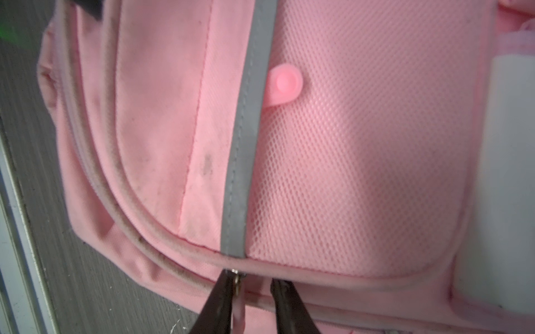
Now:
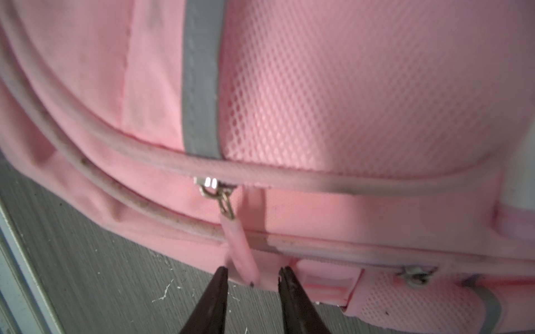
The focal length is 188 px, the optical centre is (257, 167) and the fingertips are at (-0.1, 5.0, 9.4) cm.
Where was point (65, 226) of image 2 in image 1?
[85, 263]
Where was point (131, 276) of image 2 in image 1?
[140, 314]
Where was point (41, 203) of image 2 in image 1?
[66, 240]
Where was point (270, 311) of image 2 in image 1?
out of view
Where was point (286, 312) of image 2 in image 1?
out of view
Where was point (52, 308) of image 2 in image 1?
out of view
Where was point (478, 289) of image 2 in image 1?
out of view
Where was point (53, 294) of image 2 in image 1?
[65, 327]
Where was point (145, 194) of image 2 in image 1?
[181, 263]
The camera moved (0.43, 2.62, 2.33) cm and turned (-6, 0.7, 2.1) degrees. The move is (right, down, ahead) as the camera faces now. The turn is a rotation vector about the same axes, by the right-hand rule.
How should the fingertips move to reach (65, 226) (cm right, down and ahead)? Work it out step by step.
In image 1: (85, 263)
Lens distortion: small
With the camera's turn undone = (85, 263) rotated by (6, -0.7, -2.1) degrees = (92, 246)
Parallax in x = 92 - 65 = 27 px
Pixels from centre = 92 - 257 = -165 px
Depth = (focal length * move right - pixels from centre * move ahead) / parallax = (188 * 0.43 - (-165) * 2.33) / 27 = (80.84 - (-384.45)) / 27 = 465.29 / 27 = 17.2 cm
Right of the camera ~ -17.6 cm
Down from the camera ~ 5.0 cm
From the fingertips = (right, down, depth) - fingertips = (-17.6, 5.0, 17.2) - (-0.1, 5.0, 9.4) = (-17.5, 0.0, 7.8) cm
Between the fingers? no
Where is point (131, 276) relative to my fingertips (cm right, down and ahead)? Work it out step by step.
In image 1: (140, 314)
Lens distortion: small
With the camera's turn undone = (140, 314) rotated by (6, -0.7, -2.1) degrees = (150, 289)
Parallax in x = 150 - 131 = 19 px
Pixels from centre = 150 - 257 = -107 px
Depth = (focal length * move right - pixels from centre * move ahead) / parallax = (188 * 0.43 - (-107) * 2.33) / 19 = (80.84 - (-249.31)) / 19 = 330.15 / 19 = 17.4 cm
Right of the camera ~ -11.7 cm
Down from the camera ~ 9.5 cm
From the fingertips = (right, down, depth) - fingertips = (-11.7, 9.5, 17.4) - (-0.1, 5.0, 9.4) = (-11.6, 4.5, 8.0) cm
Between the fingers? no
